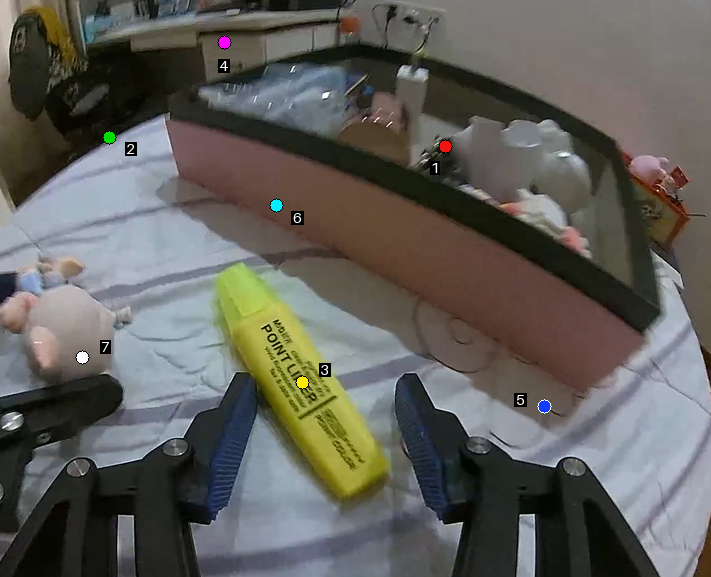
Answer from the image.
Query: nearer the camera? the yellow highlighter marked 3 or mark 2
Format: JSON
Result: {"result": "yellow highlighter marked 3"}
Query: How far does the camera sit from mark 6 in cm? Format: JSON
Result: {"result_cm": 16.8}
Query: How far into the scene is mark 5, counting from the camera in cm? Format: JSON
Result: {"result_cm": 12.4}
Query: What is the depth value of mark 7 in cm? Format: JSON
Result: {"result_cm": 8.6}
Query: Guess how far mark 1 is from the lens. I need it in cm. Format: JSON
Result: {"result_cm": 21.8}
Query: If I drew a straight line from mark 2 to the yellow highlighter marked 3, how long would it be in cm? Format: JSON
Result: {"result_cm": 193.5}
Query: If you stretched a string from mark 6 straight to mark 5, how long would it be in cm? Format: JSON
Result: {"result_cm": 15.8}
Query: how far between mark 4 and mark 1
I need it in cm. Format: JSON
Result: {"result_cm": 103.0}
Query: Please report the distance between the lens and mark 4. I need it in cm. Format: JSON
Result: {"result_cm": 82.4}
